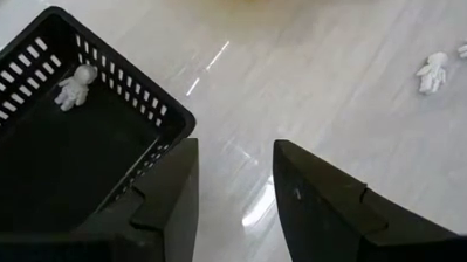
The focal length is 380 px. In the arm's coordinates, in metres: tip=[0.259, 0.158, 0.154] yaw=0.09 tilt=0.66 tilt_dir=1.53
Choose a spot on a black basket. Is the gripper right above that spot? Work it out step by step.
Black basket: at (2, 157)
Where the gripper would land: (196, 188)
Offset right in the picture ≈ -0.128 m
Offset up in the picture ≈ 0.019 m
Picture right, in the arm's axes = (cos(yaw), sin(yaw)) = (cos(0.09), sin(0.09)) = (0.996, 0.090)
Picture up, in the arm's axes = (-sin(yaw), cos(yaw)) = (-0.090, 0.996)
Move = offset right * picture right + offset up * picture up = -0.128 * (0.996, 0.090) + 0.019 * (-0.090, 0.996) = (-0.129, 0.007) m
New position = tip + move = (0.259, 0.158) + (-0.129, 0.007) = (0.130, 0.165) m
Length of the move = sqrt((-0.129)^2 + 0.007^2) = 0.129 m
Lined up (within 0.02 m)? 0.129 >= 0.02, so no
